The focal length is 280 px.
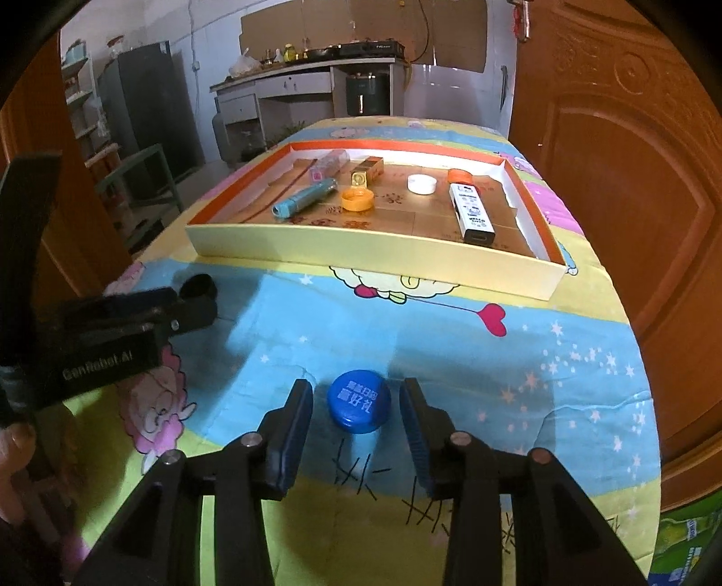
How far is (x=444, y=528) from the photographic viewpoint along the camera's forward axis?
0.090 m

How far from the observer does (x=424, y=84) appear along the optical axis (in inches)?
52.19

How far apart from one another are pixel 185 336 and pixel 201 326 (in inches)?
1.04

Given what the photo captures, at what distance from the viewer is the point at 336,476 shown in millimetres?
109

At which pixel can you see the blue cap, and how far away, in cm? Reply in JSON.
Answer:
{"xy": [359, 400], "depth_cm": 12.0}

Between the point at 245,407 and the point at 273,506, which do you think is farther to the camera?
the point at 245,407

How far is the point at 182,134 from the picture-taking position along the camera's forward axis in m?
1.827

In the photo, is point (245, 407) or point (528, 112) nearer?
point (245, 407)

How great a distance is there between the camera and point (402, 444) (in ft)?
0.386

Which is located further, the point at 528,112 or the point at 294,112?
the point at 294,112

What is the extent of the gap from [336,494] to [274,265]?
163 millimetres

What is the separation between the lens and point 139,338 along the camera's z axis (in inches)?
3.45

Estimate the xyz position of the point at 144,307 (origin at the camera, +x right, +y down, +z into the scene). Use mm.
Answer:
(-156, -5, 157)

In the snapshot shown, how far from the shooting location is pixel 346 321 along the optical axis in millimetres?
165

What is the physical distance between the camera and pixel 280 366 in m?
0.148

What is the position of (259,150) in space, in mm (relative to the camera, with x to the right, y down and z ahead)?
(-702, -1159, 1614)

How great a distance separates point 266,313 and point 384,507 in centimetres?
13.2

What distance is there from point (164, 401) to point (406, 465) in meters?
0.144
